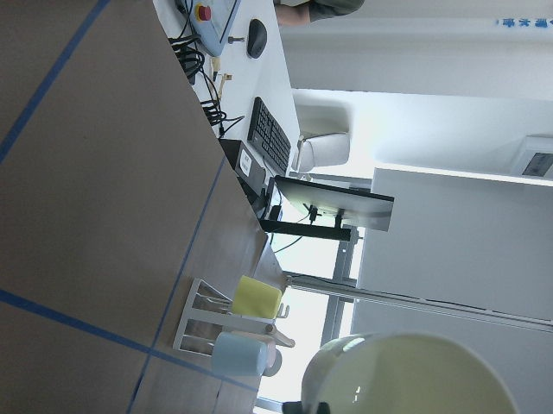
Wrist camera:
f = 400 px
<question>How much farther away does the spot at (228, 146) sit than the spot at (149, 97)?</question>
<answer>By about 0.442 m.</answer>
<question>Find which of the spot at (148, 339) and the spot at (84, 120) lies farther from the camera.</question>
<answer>Looks like the spot at (148, 339).</answer>
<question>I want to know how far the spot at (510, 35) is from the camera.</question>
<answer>Depth: 2.148 m.</answer>
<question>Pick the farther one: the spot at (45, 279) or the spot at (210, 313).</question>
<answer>I'd go with the spot at (210, 313).</answer>
